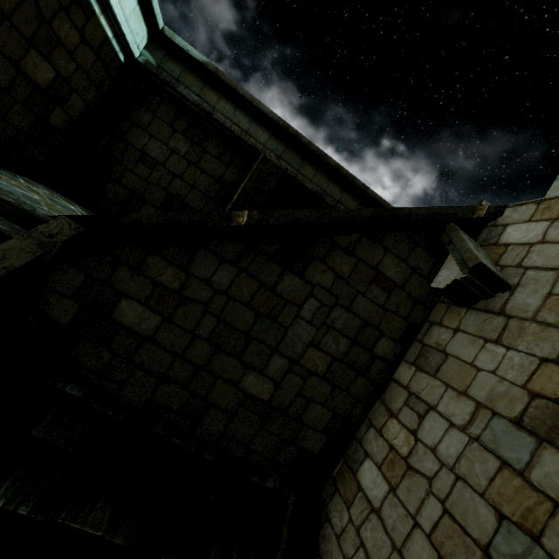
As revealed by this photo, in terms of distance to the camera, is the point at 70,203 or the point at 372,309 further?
the point at 70,203

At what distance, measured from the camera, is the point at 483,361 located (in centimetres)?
330

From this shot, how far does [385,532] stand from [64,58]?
7.70m

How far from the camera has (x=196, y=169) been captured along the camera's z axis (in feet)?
19.7

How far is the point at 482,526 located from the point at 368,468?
1528 mm

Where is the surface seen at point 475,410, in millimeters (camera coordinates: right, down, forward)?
(2153, 1443, 3068)

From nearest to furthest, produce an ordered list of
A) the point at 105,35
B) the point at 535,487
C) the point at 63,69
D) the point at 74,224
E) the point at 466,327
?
the point at 535,487, the point at 74,224, the point at 466,327, the point at 63,69, the point at 105,35

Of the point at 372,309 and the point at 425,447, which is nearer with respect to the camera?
the point at 425,447

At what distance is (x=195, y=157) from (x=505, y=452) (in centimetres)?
668

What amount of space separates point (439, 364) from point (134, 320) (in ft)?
13.4

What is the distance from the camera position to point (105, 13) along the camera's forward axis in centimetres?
438

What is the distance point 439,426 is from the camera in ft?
10.9

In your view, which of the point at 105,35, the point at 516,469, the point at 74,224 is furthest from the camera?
the point at 105,35

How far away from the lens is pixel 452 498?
280 cm

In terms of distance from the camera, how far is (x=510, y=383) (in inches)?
115

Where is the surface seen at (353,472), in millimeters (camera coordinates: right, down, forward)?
(1061, 2782, 4020)

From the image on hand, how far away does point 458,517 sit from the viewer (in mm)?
2676

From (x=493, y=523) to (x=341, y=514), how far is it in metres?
2.00

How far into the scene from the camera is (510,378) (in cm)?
295

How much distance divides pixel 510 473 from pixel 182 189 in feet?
21.5

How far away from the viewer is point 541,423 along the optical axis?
8.33 feet

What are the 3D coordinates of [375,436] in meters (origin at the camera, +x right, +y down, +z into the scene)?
(1.38, 2.27, 4.04)

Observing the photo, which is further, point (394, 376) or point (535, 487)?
point (394, 376)
